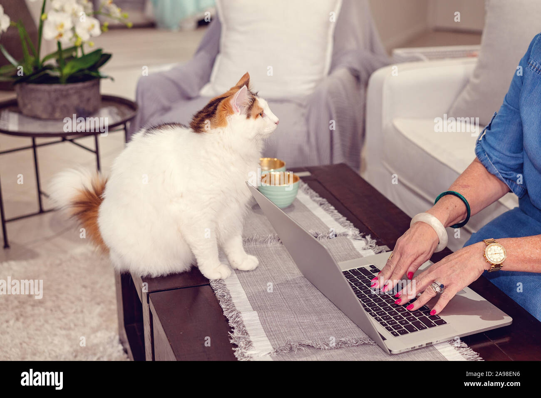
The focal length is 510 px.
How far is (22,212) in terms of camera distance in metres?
2.39

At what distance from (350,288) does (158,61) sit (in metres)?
5.09

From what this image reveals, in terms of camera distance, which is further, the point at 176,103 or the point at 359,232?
the point at 176,103

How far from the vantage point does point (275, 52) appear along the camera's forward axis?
7.97 feet

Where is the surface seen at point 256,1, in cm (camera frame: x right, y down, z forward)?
(-7, -95, 245)

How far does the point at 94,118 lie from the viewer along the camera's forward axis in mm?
2018

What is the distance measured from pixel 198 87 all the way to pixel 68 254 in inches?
41.2

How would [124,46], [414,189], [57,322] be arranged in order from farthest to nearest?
[124,46], [414,189], [57,322]

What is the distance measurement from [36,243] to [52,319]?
23.5 inches

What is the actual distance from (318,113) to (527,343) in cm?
154

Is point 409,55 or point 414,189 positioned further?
point 409,55

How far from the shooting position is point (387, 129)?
210cm

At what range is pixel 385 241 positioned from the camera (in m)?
1.13

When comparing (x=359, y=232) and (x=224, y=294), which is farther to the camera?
(x=359, y=232)

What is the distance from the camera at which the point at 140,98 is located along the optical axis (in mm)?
2359

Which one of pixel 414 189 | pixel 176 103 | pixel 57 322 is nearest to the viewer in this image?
pixel 57 322

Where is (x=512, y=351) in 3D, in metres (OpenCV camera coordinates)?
(0.37, 0.23, 0.79)

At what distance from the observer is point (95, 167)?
112 inches

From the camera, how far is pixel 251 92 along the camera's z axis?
3.52 ft

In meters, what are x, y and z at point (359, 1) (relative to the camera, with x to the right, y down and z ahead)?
(0.46, -1.03, 2.66)

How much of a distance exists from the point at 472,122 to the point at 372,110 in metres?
0.40

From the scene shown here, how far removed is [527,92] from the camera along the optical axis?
109 centimetres

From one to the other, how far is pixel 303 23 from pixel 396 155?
85cm
